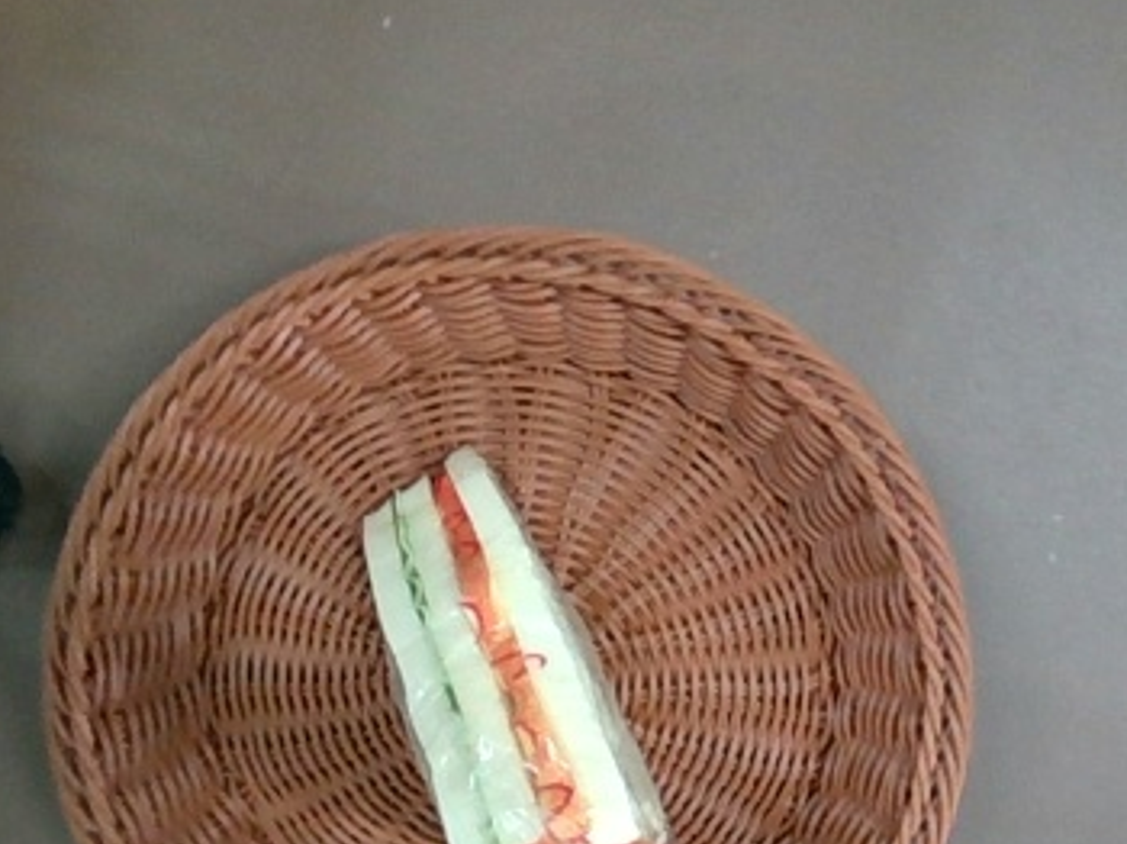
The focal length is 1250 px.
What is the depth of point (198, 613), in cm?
42.7
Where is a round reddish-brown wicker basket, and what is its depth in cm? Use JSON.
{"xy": [732, 513], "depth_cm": 42.2}
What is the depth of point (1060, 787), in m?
0.454
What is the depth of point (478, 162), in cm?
42.0
